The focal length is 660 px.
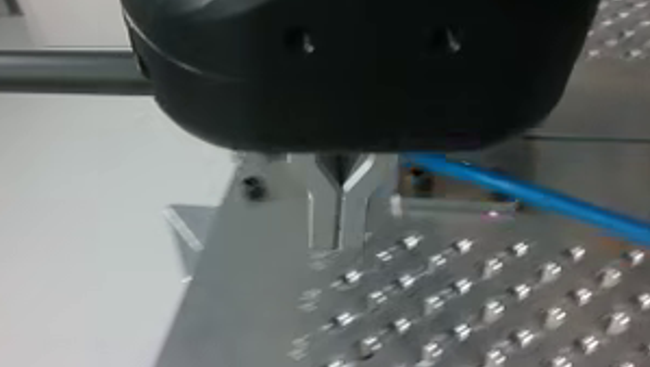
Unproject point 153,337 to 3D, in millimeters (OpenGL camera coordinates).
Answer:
(-291, -262, -1102)

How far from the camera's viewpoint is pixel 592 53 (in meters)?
0.350

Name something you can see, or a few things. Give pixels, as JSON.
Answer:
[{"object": "blue cable", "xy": [583, 213]}]

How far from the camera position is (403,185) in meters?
0.279

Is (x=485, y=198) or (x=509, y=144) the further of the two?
(x=509, y=144)

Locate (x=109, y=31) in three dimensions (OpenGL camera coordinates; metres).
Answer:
(-0.564, 0.399, -1.718)

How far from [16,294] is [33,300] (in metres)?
0.044

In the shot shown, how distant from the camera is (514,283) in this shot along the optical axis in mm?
241

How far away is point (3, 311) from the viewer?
1169 mm

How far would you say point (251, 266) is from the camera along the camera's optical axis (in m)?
0.257

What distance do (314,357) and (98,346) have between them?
97.8 cm

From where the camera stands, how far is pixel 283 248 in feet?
0.863

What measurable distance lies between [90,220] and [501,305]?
1.210m

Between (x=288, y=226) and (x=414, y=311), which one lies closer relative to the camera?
(x=414, y=311)

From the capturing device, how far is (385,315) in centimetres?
23.4

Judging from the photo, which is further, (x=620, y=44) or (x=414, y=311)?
(x=620, y=44)

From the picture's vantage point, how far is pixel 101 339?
1.107 meters

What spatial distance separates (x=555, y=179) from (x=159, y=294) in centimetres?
99.3
